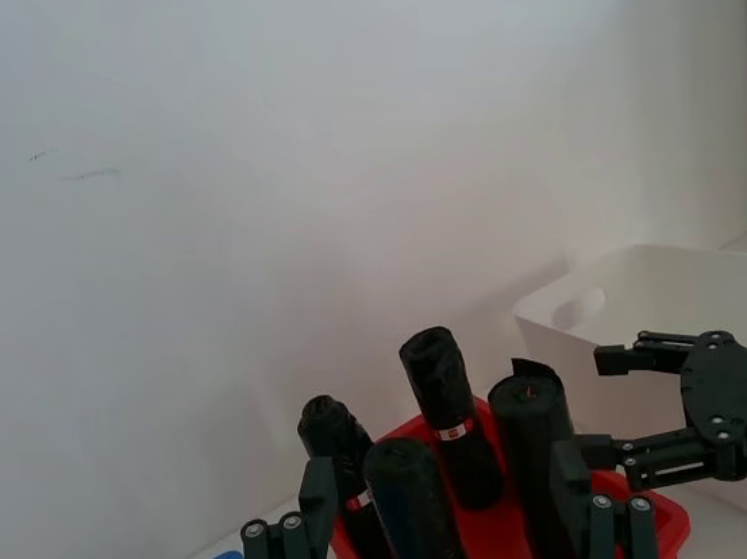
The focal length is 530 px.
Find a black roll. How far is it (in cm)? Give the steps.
Pixel: (432, 359)
Endpoints: (430, 428), (474, 411)
Size in pixels = sqrt((474 - 430)**2 + (428 - 411)**2) = 47 px
Real size ~ 3.7 cm
Distance = focal length * real size / size in pixels = 530 * 3.7 / 47 = 41.7 cm
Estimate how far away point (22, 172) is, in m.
0.393
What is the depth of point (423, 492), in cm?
27.8
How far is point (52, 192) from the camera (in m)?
0.403
